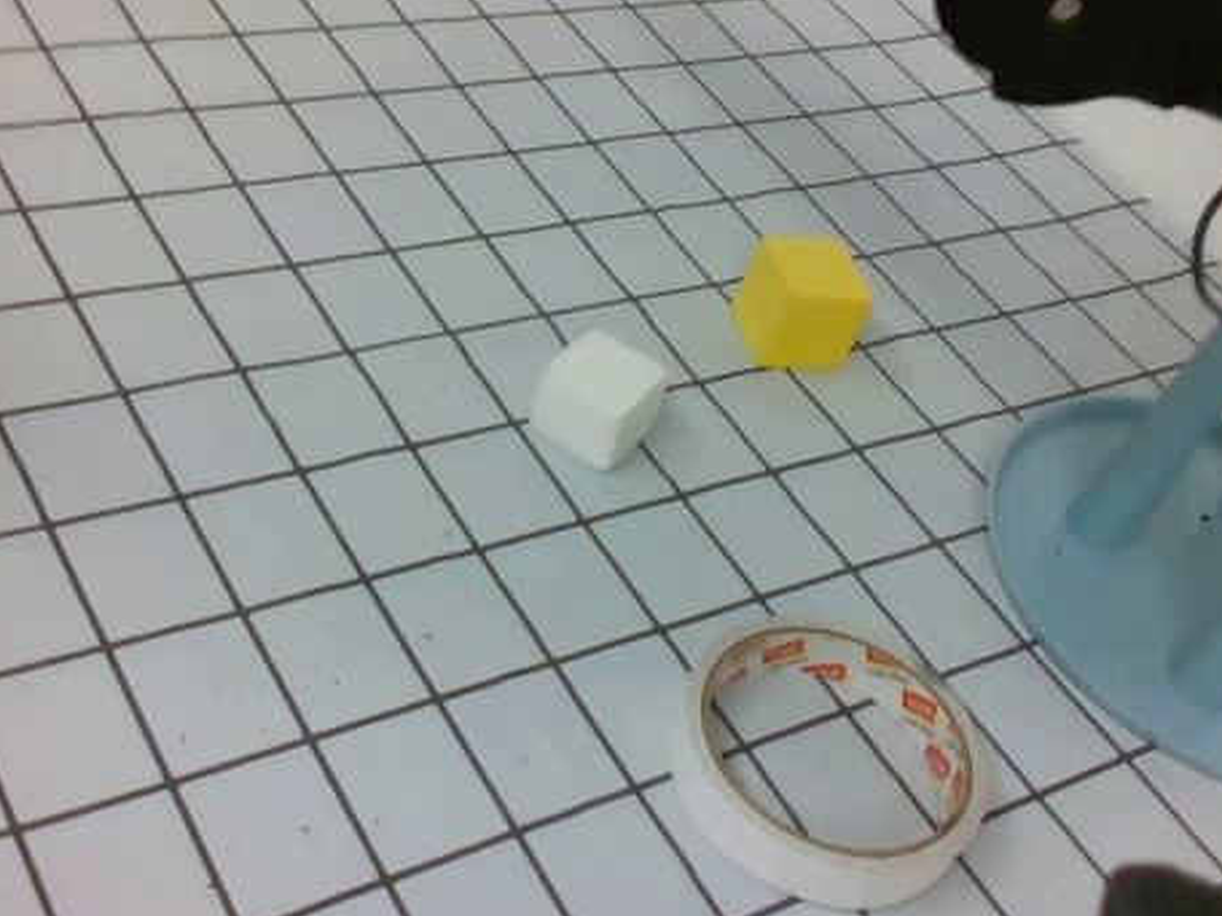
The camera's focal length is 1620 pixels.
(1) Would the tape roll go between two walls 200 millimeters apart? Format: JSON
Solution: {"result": true}
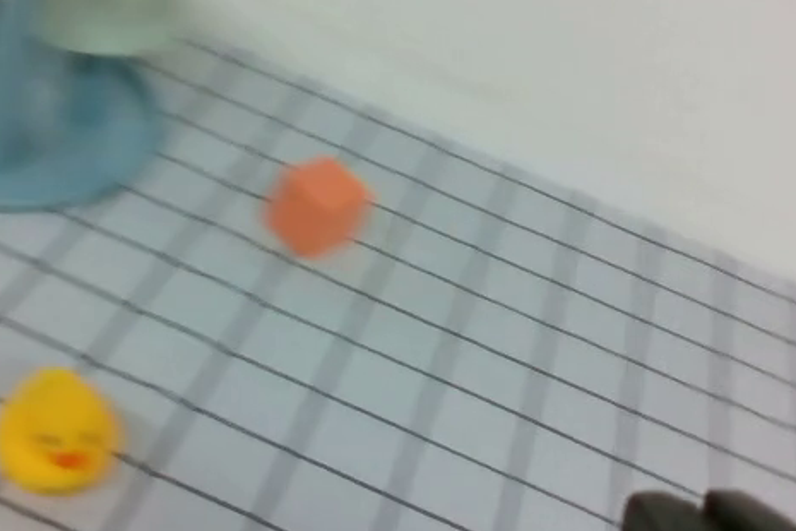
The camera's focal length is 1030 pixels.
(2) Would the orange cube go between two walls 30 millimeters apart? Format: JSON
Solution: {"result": false}
